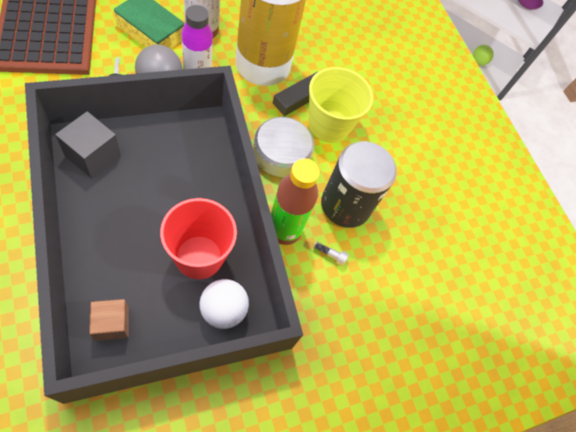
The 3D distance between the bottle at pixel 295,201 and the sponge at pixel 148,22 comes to 40 centimeters.
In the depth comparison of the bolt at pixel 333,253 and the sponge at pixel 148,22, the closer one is the bolt.
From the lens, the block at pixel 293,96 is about 75 centimeters away.
